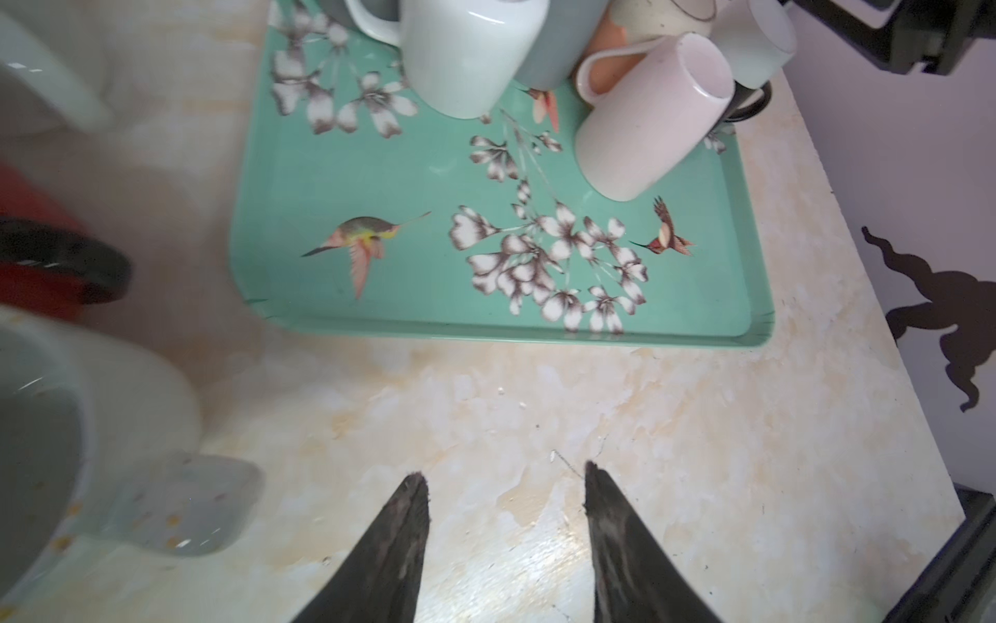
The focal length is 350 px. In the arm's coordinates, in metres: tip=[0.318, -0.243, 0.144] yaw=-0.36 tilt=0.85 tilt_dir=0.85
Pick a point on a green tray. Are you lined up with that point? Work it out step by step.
Green tray: pixel (377, 178)
Where the gripper would land if lowered vertically: (421, 454)
Offset right in the picture ≈ -0.043 m
Offset up in the picture ≈ 0.165 m
Picture right, in the arm's axes = (cos(yaw), sin(yaw)) = (cos(-0.36), sin(-0.36)) = (0.936, -0.352)
Picture up, in the arm's axes = (-sin(yaw), cos(yaw)) = (0.352, 0.936)
Move = offset right × picture right + offset up × picture up = -0.043 × (0.936, -0.352) + 0.165 × (0.352, 0.936) = (0.018, 0.170) m
Goal = tip + move = (0.318, -0.243) + (0.018, 0.170) = (0.336, -0.073) m
Length of the move = √(0.018² + 0.170²) = 0.171 m
Lined up (within 0.02 m)? 0.171 ≥ 0.02, so no
